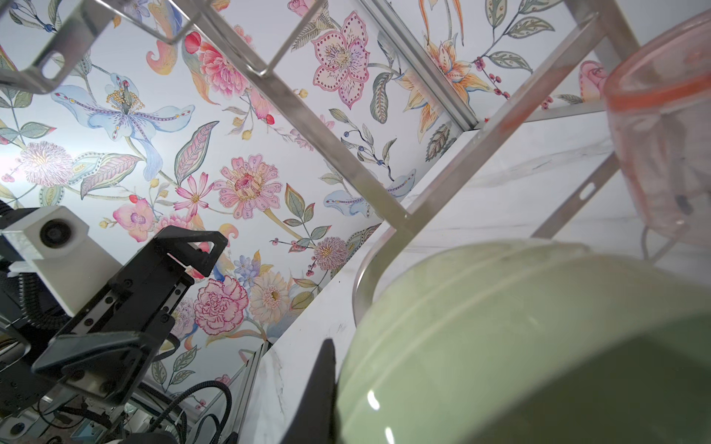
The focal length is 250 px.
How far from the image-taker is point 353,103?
1.917 ft

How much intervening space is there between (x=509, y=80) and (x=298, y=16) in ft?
1.435

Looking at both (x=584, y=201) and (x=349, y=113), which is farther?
(x=349, y=113)

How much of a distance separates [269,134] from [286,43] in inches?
7.18

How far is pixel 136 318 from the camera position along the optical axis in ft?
0.767

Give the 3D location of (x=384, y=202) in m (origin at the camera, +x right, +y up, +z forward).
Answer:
(0.023, 0.004, 0.148)

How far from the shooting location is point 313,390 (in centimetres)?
6.8

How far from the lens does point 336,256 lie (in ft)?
2.149

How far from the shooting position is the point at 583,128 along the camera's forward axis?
303 mm

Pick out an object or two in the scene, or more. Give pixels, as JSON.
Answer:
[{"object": "green bowl", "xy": [519, 326]}, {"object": "pink cup", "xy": [662, 146]}]

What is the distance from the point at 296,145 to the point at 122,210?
1.389 feet

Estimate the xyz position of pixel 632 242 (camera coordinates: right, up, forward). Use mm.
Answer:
(219, -23, 189)

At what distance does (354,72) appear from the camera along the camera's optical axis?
1.871 ft

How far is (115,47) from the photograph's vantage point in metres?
0.508

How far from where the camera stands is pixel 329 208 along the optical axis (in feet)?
2.065

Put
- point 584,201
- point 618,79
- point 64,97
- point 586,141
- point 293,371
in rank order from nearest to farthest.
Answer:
point 618,79
point 584,201
point 586,141
point 293,371
point 64,97

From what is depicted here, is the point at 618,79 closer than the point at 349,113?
Yes

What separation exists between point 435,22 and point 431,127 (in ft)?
0.674
